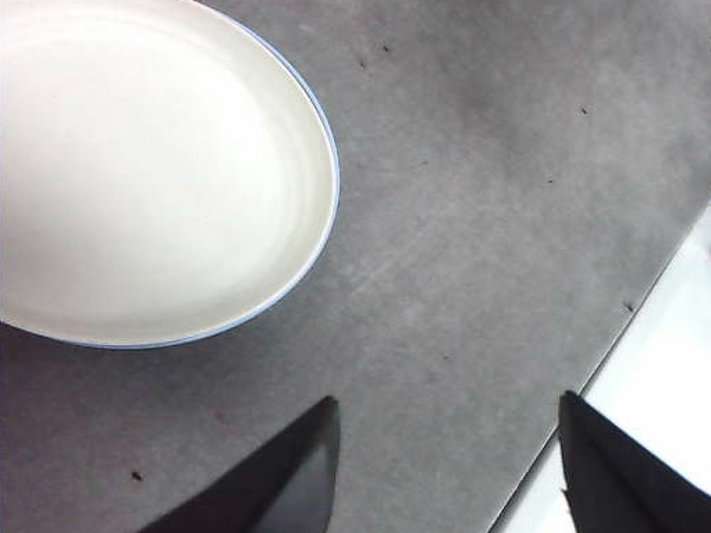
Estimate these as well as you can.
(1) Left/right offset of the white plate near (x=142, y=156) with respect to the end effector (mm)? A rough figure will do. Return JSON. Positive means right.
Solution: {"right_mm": -158}
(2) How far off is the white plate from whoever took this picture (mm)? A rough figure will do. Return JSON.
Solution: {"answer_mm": 322}
